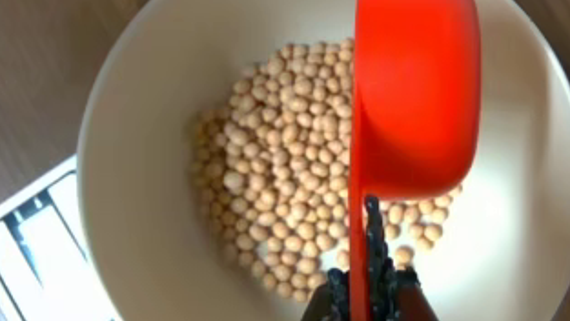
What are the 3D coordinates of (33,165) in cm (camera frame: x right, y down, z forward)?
(-12.0, 0.1, 30.1)

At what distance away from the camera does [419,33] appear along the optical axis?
112mm

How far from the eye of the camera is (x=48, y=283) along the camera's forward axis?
0.277 m

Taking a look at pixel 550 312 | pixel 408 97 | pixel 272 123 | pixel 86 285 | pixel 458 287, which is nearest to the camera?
pixel 408 97

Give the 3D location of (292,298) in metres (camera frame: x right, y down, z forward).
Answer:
(0.004, 0.056, 0.249)

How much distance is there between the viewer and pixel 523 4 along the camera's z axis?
0.301m

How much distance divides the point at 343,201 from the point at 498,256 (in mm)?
66

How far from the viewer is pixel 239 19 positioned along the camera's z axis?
233mm

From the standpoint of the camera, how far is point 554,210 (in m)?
0.197

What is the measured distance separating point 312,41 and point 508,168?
0.323 feet

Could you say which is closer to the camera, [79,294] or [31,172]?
[79,294]

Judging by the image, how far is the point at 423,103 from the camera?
111 mm

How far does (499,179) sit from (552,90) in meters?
0.048

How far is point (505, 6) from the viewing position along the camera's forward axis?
7.72 inches

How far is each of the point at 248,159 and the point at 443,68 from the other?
14.9 centimetres

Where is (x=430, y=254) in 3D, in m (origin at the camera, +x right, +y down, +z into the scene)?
(0.062, 0.039, 0.248)

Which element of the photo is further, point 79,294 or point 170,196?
point 79,294

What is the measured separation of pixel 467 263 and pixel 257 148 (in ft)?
0.319

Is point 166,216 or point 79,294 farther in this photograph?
point 79,294

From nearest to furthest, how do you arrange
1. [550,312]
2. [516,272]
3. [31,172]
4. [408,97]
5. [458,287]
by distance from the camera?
[408,97] → [550,312] → [516,272] → [458,287] → [31,172]

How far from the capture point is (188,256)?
0.237m

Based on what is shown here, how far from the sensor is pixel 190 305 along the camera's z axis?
0.720 ft

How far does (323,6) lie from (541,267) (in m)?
0.129
